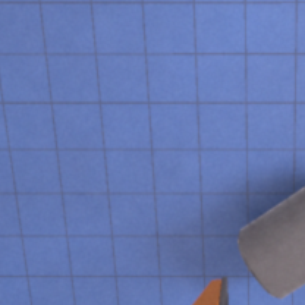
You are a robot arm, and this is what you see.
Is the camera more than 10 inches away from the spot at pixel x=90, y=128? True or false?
False.
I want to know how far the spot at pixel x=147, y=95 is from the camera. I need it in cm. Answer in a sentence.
The distance between the lens and the spot at pixel x=147, y=95 is 20.7 centimetres.
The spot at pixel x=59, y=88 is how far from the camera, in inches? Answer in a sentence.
The spot at pixel x=59, y=88 has a depth from the camera of 8.4 inches.
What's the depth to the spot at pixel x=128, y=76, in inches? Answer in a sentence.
The distance from the camera to the spot at pixel x=128, y=76 is 8.1 inches.
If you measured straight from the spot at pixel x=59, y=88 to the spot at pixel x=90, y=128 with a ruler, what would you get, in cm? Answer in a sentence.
The spot at pixel x=59, y=88 and the spot at pixel x=90, y=128 sit about 1.7 centimetres from each other.
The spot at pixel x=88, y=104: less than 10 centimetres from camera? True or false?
False.
